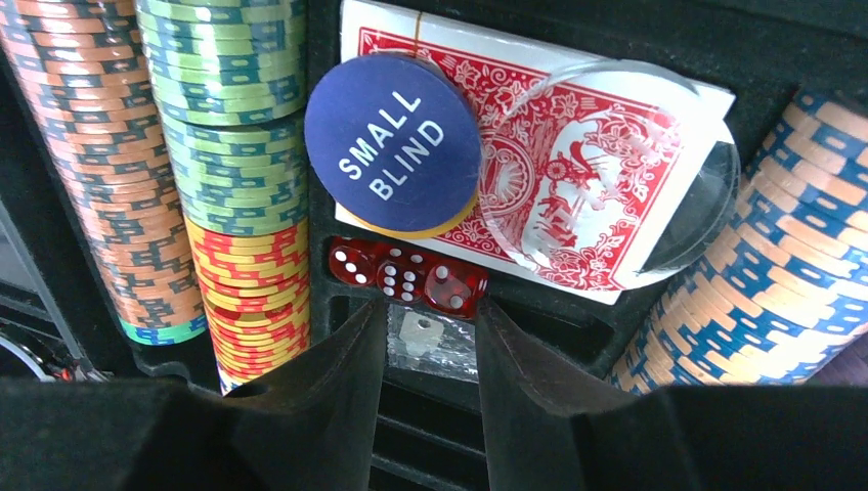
Lateral offset direction of the red card deck at [573, 205] relative to the TCP: left or right? Tell me briefly. Answer: Right for the red card deck at [573, 205].
How far do the fingertips need to slide left or right to match up with the key at [425, 338]? Tell me briefly. Answer: 2 millimetres to the left.
How far into the scene is the red card deck at [573, 205], counting from the camera? Answer in a sentence. Answer: That's 112 millimetres.
